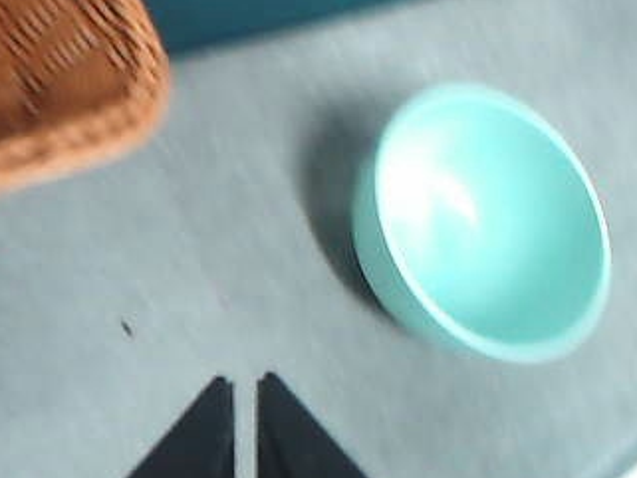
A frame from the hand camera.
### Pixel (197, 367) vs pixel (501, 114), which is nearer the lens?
Pixel (197, 367)

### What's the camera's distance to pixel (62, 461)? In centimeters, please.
32.4 cm

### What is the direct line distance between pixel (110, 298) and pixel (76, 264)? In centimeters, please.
1.9 cm

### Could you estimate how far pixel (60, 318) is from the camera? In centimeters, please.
33.9 cm

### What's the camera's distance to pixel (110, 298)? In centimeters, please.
35.1 cm

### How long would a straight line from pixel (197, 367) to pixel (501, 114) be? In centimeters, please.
17.9 cm

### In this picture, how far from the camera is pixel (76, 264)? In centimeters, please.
34.8 cm

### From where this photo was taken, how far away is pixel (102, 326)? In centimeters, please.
34.6 cm

